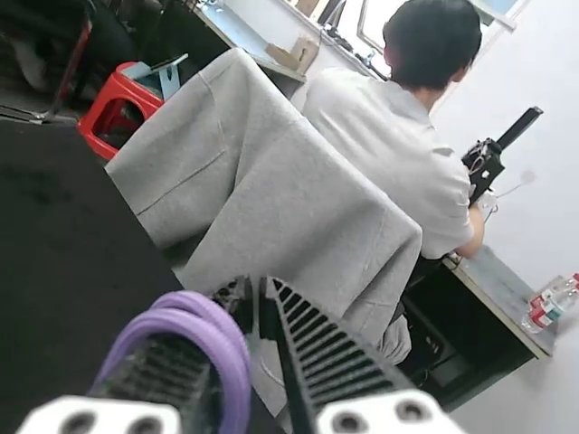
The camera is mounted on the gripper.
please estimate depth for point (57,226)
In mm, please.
455
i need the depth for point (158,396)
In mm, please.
82
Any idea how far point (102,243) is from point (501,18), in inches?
73.0
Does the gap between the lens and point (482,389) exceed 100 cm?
Yep.
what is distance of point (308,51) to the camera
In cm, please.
238.1
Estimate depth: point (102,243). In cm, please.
47.5
